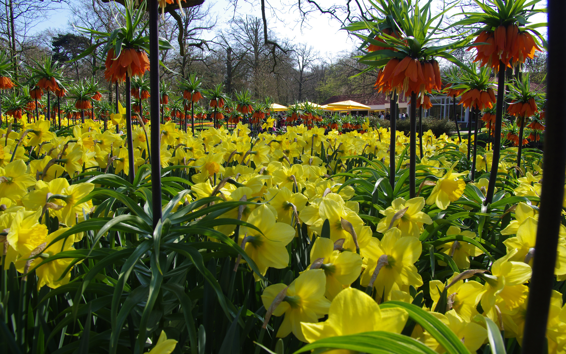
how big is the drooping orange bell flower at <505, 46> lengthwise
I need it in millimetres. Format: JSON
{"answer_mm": 180}
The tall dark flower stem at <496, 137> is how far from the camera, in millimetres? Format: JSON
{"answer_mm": 1020}
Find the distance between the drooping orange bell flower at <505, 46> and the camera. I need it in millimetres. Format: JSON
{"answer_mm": 1035}
